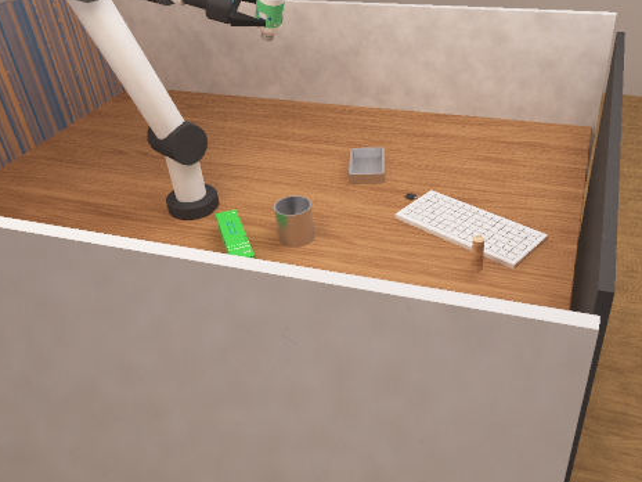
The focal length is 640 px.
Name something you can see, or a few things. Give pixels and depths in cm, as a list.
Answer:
- keyboard [469,222]: 133.5 cm
- bottle [270,9]: 142.3 cm
- box [234,234]: 133.3 cm
- mug [295,226]: 131.7 cm

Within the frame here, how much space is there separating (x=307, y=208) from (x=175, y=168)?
1.010 ft

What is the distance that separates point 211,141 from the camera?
1.806 meters

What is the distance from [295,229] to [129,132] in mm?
821

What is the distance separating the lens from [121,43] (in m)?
1.224

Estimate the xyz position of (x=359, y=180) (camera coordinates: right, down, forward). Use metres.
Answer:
(0.092, -0.144, 1.536)

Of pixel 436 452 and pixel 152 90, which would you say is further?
pixel 152 90

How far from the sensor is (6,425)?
1141 mm

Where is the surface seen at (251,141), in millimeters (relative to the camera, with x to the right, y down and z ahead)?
(-190, -271, 1785)

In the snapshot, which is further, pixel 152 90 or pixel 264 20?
pixel 264 20

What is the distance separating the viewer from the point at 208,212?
1475 millimetres

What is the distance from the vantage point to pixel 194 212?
145.8 cm

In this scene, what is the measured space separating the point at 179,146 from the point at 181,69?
0.818 m

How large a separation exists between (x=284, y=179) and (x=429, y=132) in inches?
17.35

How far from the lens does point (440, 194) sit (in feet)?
4.736

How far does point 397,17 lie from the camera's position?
1.736 metres

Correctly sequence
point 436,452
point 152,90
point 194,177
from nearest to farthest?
point 436,452 < point 152,90 < point 194,177

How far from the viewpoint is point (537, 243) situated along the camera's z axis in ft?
4.126
